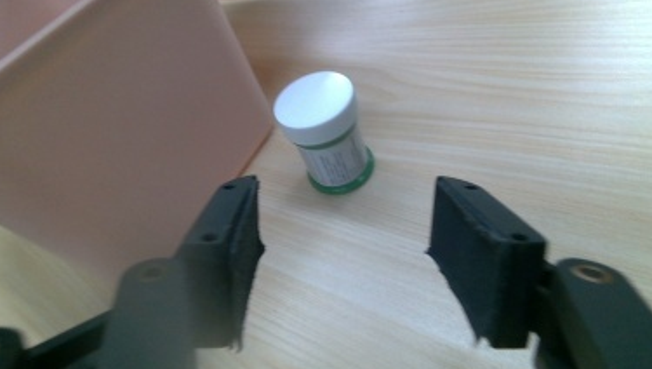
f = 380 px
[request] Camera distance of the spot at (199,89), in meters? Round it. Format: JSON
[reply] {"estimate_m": 0.20}
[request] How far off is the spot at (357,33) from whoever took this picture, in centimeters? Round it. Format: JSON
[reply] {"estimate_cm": 31}
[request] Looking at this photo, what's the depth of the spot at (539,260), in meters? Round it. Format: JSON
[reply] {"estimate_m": 0.07}
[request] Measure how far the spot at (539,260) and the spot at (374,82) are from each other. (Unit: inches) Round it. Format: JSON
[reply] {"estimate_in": 8}
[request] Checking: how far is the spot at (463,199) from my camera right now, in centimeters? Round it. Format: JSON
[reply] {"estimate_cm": 9}
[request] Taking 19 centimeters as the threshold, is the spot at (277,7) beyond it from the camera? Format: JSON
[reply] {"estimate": true}
